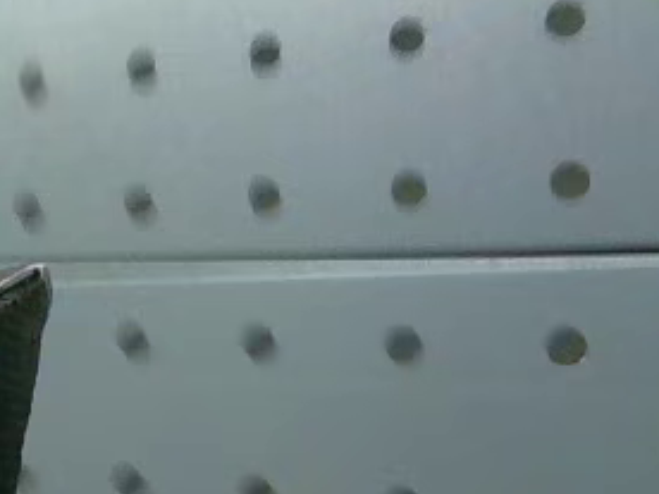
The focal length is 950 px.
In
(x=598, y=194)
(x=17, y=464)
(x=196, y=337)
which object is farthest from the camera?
(x=196, y=337)

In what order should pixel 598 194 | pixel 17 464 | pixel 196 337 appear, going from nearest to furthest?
pixel 17 464
pixel 598 194
pixel 196 337

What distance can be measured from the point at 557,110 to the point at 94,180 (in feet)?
0.276

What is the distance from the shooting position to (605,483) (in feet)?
0.455

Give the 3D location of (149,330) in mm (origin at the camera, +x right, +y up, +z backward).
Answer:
(-32, -15, -168)

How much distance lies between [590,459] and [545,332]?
19 millimetres

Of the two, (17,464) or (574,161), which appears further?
(574,161)

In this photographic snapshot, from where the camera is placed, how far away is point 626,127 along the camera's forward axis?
0.467 feet

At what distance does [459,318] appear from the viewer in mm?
149

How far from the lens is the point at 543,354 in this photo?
0.144m

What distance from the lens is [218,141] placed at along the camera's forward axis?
0.166 metres

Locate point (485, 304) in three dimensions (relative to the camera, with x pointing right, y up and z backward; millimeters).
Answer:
(24, -9, -148)

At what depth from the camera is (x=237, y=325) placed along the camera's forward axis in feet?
0.532

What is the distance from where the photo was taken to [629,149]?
0.142 metres

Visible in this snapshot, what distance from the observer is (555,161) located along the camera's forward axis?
0.478 feet

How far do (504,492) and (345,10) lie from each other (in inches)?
3.23

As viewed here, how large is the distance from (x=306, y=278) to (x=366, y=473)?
0.033m

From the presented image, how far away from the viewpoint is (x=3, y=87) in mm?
183

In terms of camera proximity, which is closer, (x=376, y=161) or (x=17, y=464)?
(x=17, y=464)

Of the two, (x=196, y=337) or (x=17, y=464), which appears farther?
(x=196, y=337)

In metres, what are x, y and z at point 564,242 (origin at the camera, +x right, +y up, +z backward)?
(0.036, 0.001, -0.144)

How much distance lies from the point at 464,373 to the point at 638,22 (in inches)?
2.34

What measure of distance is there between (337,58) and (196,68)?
0.088 feet
